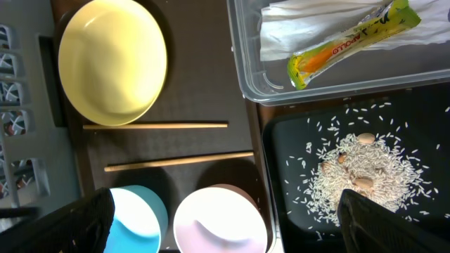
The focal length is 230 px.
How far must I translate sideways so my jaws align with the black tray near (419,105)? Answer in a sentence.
The arm's lateral step to align the jaws with the black tray near (419,105) is 8.9 inches to the right.
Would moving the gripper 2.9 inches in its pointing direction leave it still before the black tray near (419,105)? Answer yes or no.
yes
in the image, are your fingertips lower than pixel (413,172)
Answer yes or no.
Yes.
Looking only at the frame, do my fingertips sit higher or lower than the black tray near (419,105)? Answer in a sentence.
In the frame, the fingertips appear lower than the black tray near (419,105).
